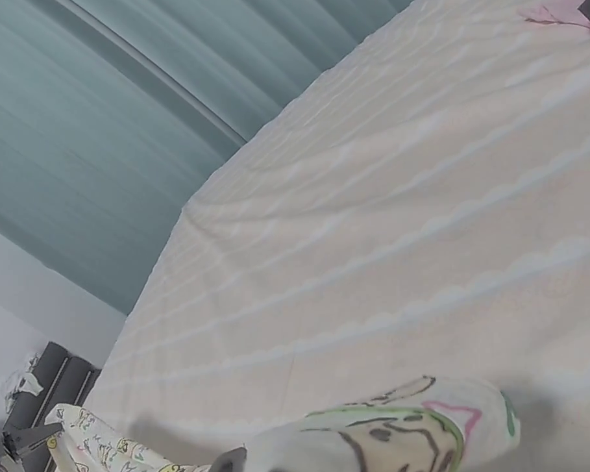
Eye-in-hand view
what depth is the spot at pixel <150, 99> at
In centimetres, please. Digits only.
129.8
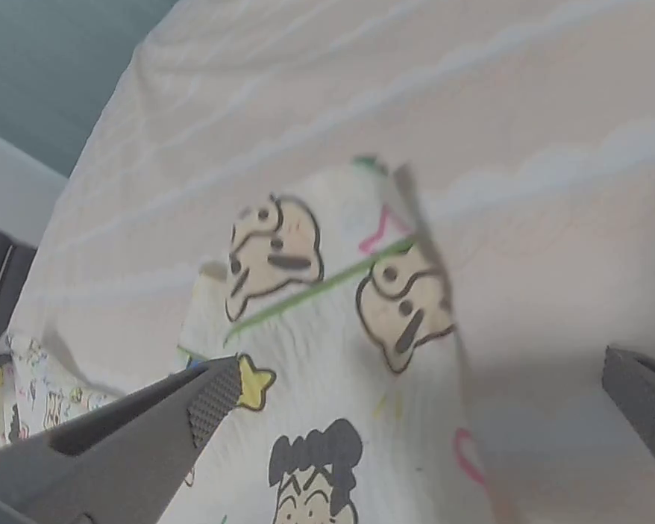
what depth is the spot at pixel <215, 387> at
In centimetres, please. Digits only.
9.6
